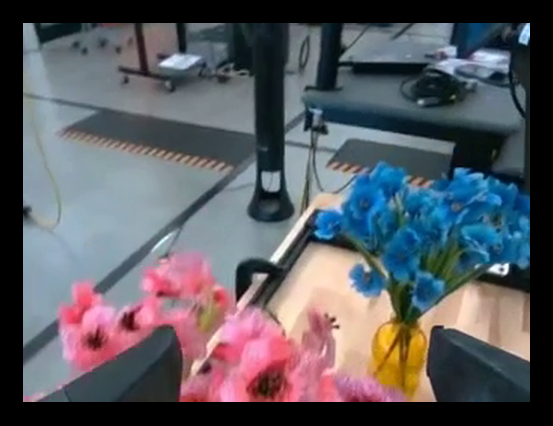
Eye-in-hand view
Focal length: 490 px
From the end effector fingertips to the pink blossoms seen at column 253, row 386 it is 2.2 inches.
